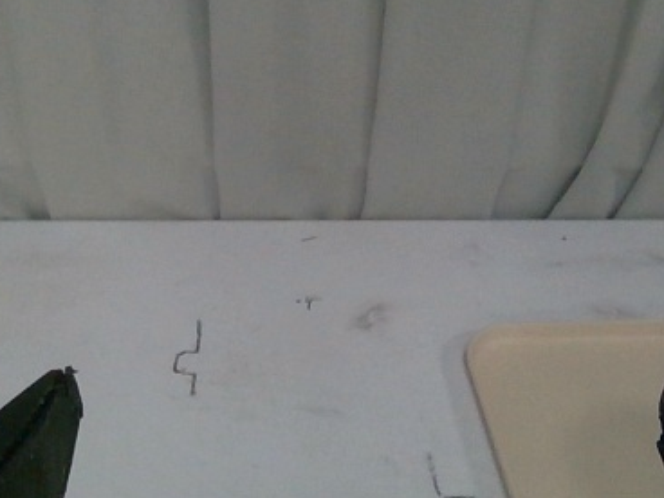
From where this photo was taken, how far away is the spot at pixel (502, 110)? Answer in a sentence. The range from the camera to the spot at pixel (502, 110) is 21.2 inches.
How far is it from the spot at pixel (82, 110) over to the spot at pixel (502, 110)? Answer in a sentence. Taking depth into account, the spot at pixel (82, 110) and the spot at pixel (502, 110) are 12.3 inches apart.
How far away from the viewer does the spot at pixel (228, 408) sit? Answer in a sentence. Seen from the camera, the spot at pixel (228, 408) lies at a depth of 17.2 inches.
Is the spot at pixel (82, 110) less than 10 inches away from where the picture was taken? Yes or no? No
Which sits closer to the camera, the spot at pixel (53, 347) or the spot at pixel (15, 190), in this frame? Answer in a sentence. Depth-wise, of the spot at pixel (53, 347) and the spot at pixel (15, 190), the nearer is the spot at pixel (53, 347).
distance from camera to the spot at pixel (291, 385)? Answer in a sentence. The distance from the camera to the spot at pixel (291, 385) is 17.9 inches.
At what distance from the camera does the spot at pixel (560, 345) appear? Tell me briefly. The spot at pixel (560, 345) sits 19.4 inches from the camera.
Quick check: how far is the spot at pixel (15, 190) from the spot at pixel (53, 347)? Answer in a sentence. The actual distance between the spot at pixel (15, 190) and the spot at pixel (53, 347) is close to 6.6 inches.
